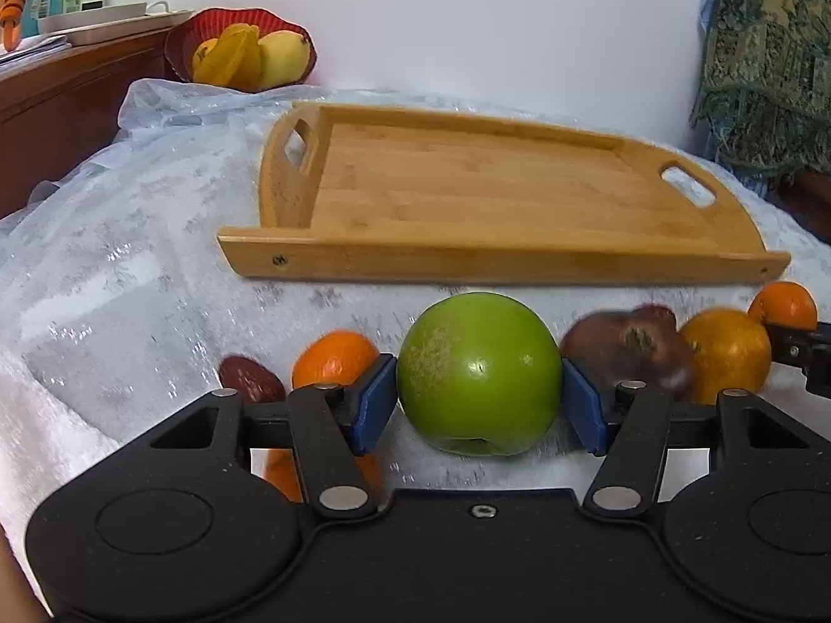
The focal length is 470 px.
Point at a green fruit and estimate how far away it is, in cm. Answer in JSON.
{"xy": [479, 365], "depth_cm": 12.8}
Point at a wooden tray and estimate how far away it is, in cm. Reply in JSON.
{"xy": [393, 193], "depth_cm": 30.8}
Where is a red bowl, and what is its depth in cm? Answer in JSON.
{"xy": [205, 24], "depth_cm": 52.5}
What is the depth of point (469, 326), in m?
0.137
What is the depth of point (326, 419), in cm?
8.6
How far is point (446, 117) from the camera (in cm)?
44.4
